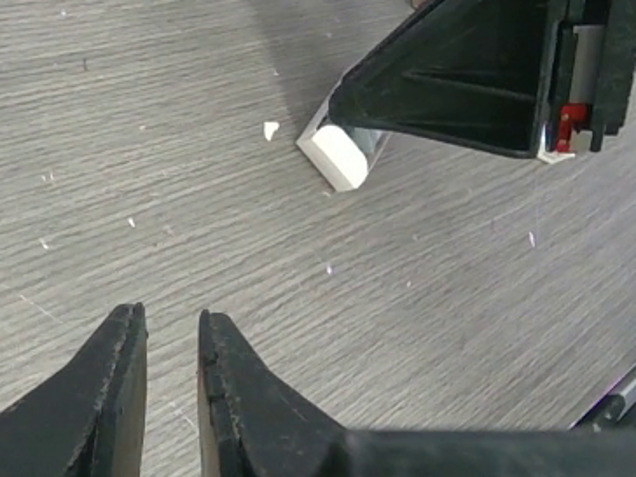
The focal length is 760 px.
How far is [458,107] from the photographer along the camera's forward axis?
0.970 ft

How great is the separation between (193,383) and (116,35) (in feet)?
0.424

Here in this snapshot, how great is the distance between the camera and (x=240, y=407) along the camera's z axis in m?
0.093

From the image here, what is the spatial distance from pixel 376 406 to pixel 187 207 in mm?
117

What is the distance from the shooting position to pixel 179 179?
27.5 centimetres

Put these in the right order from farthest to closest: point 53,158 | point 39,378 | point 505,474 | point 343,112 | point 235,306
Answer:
point 343,112
point 235,306
point 53,158
point 39,378
point 505,474

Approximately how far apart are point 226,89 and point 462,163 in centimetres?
15.1

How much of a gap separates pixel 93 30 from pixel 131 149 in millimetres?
46

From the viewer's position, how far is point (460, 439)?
3.6 cm

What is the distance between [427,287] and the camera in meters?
0.363

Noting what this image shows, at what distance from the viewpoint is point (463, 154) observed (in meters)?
0.407

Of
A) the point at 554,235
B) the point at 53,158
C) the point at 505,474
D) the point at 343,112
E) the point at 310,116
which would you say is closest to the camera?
the point at 505,474

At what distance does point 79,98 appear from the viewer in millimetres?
252

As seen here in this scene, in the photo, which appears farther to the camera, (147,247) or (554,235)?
(554,235)

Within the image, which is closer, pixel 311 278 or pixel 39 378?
pixel 39 378

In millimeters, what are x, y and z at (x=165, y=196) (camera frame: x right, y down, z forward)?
(-56, -15, 269)

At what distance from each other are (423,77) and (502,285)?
0.150m

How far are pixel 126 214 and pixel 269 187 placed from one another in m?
0.070

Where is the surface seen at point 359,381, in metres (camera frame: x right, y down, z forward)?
(0.015, 0.059, 0.317)

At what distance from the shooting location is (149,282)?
0.257 metres

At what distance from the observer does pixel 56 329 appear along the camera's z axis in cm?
22.8

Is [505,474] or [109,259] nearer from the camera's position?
[505,474]

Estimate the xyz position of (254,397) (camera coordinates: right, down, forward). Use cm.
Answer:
(-0.8, 2.0, 9.7)
